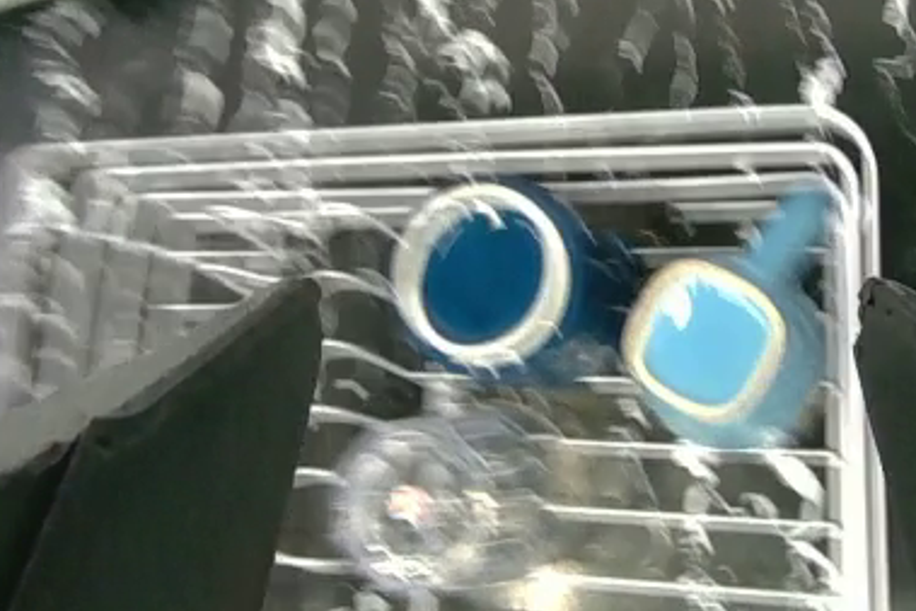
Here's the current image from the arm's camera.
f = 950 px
**Vertically in the frame, which direction is the teal cup near column 723, row 341 from the handle: down or up?**
down

**Taking the dark blue cup near column 516, row 293 as reference, does the handle lie to the right or left of it in the picture?**
right

**Is the dark blue cup near column 516, row 293 found to the left or right of the teal cup near column 723, row 341 in this wrist-cam image?**
left

